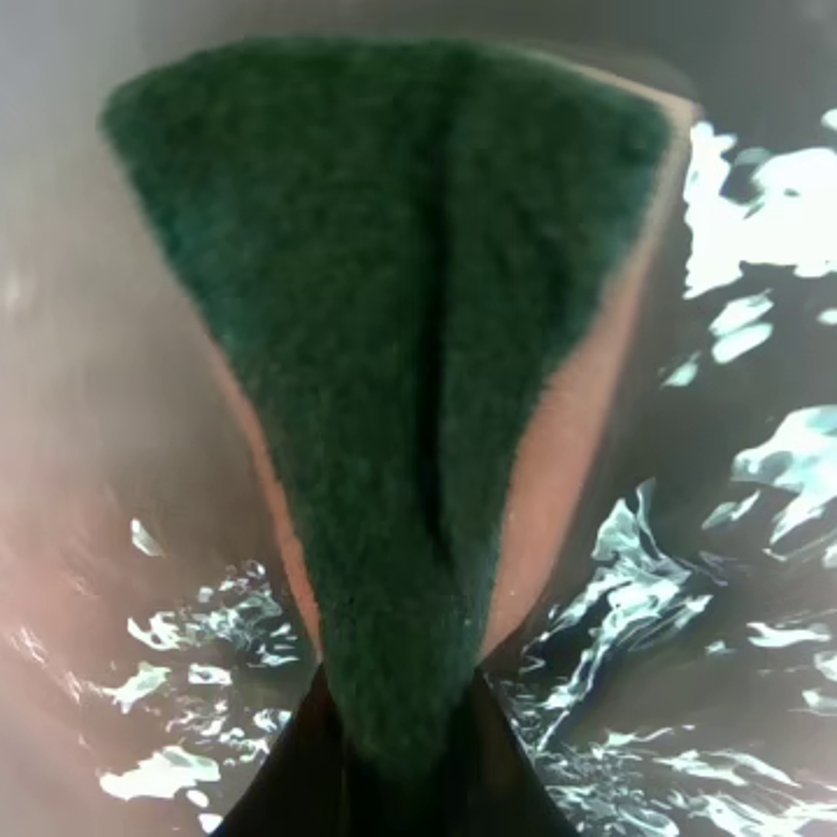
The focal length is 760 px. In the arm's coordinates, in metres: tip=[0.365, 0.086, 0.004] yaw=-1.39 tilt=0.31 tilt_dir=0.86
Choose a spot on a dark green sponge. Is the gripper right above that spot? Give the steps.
Dark green sponge: at (396, 184)
Where the gripper would land: (387, 688)
Error right in the picture ~ 0.000 m
Error up in the picture ~ 0.061 m
Picture right, in the arm's axes = (cos(yaw), sin(yaw)) = (cos(-1.39), sin(-1.39)) = (0.180, -0.984)
Picture up, in the arm's axes = (-sin(yaw), cos(yaw)) = (0.984, 0.180)
Move = error right * picture right + error up * picture up = 0.000 * (0.180, -0.984) + 0.061 * (0.984, 0.180) = (0.060, 0.011) m
Target = tip + move = (0.365, 0.086) + (0.060, 0.011) = (0.425, 0.097) m
Length of the move = sqrt(0.060**2 + 0.011**2) = 0.061 m
Lined up (within 0.02 m)? 0.061 >= 0.02, so no
